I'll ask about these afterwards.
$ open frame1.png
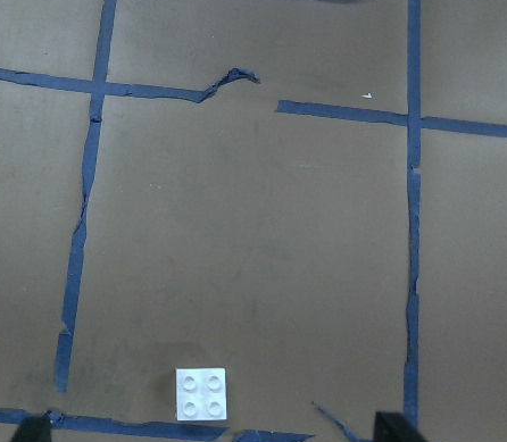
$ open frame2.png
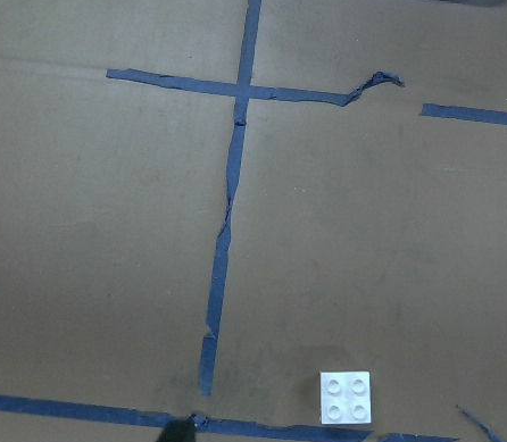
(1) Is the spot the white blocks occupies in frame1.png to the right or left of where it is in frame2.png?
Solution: Left.
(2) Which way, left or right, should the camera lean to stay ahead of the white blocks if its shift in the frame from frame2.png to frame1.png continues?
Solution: Left.
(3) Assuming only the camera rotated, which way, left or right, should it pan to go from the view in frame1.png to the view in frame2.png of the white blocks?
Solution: Left.
